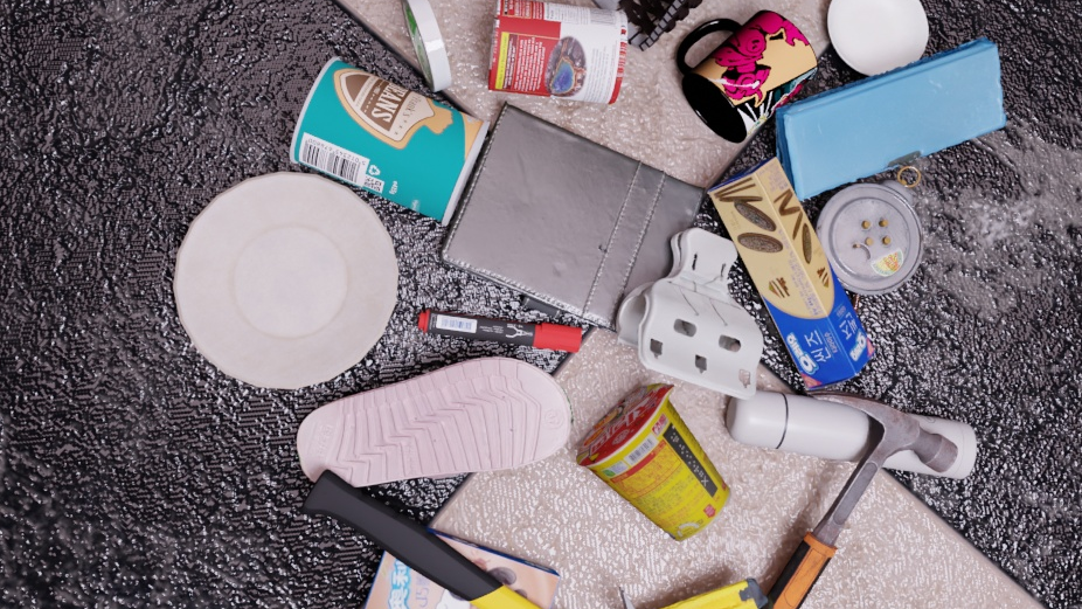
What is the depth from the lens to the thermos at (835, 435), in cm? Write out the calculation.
Edge pixels: (725, 413), (976, 453)
Physical span across the line of sight ≈ 23.3 cm
Apparent span = √((976 - 725)² + (453 - 413)²) = 254 px
Focal length ≈ 1070 px
Distance from the camera = focal length · physical span / apparent span = 1070 · 23.3 / 254 = 98.2 cm
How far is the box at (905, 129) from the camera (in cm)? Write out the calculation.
Edge pixels: (778, 158), (1001, 79)
Physical span across the line of sight ≈ 22.5 cm
Apparent span = √((1001 - 778)² + (158 - 79)²) = 237 px
Distance from the camera = focal length · physical span / apparent span = 1070 · 22.5 / 237 = 101.6 cm
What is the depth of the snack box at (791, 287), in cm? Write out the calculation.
Edge pixels: (740, 173), (845, 380)
Physical span across the line of sight ≈ 21.0 cm
Apparent span = √((845 - 740)² + (380 - 173)²) = 232 px
Distance from the camera = focal length · physical span / apparent span = 1070 · 21.0 / 232 = 96.9 cm
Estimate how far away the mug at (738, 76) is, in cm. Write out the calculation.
Edge pixels: (693, 109), (788, 19)
Physical span across the line of sight ≈ 12.4 cm
Apparent span = √((788 - 693)² + (109 - 19)²) = 131 px
Distance from the camera = focal length · physical span / apparent span = 1070 · 12.4 / 131 = 101.3 cm
